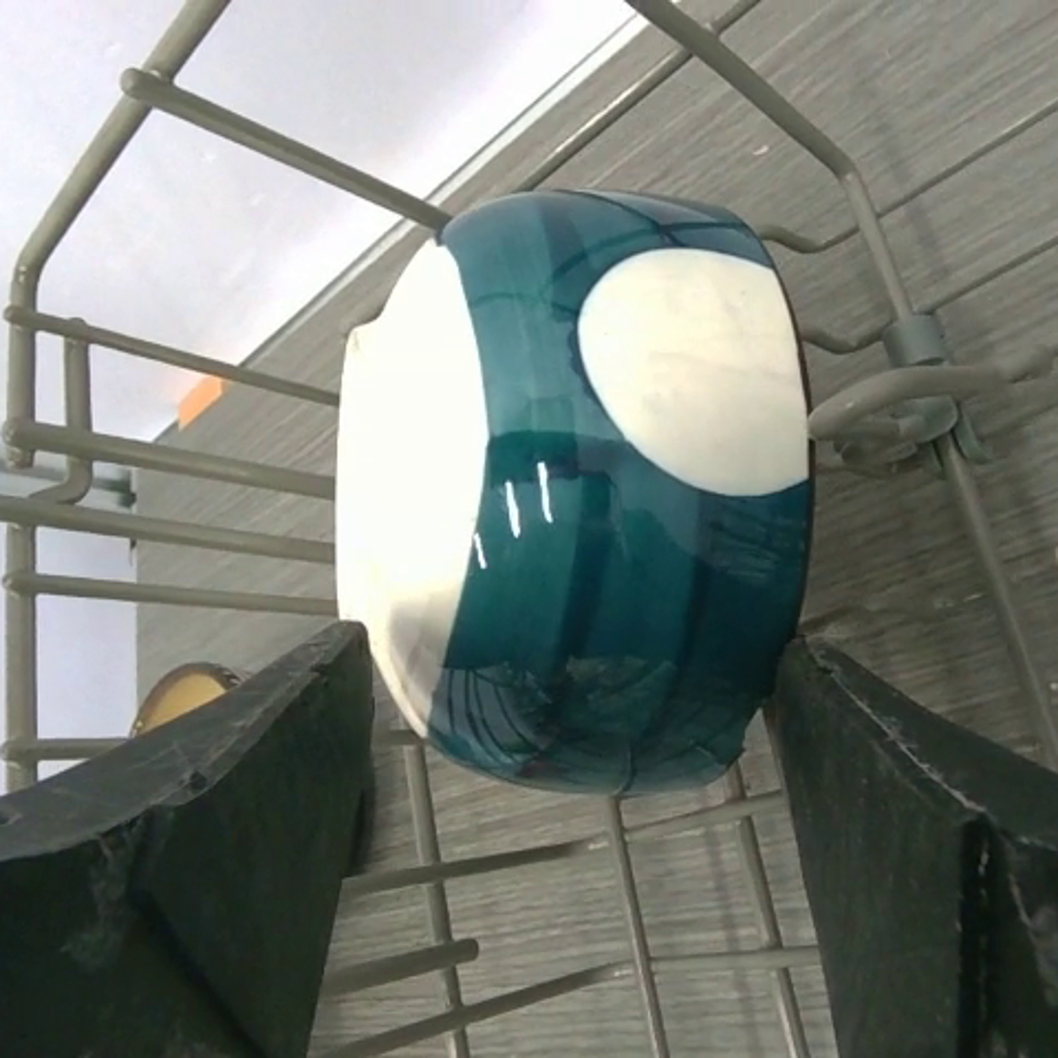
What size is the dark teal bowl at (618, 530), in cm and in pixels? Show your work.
Actual size ≈ 9.3 cm
Opposite edges: (565, 791), (584, 192)
Size in pixels = sqrt((584 - 565)^2 + (791 - 192)^2) = 599 px
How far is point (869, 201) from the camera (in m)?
0.235
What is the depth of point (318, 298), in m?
0.464
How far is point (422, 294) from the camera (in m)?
0.149
